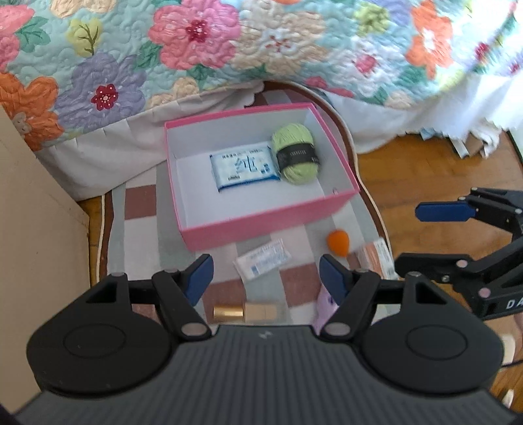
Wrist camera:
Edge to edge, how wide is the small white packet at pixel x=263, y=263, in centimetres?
Looks like 4.4cm.

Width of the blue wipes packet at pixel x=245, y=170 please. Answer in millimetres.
The blue wipes packet at pixel x=245, y=170: about 119mm.

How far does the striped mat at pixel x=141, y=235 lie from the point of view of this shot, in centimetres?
About 38.9cm.

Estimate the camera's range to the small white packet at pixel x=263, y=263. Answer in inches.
That's 15.0in.

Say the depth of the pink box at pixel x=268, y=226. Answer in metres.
Around 0.381m.

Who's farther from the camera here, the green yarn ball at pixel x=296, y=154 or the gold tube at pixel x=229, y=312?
That's the green yarn ball.

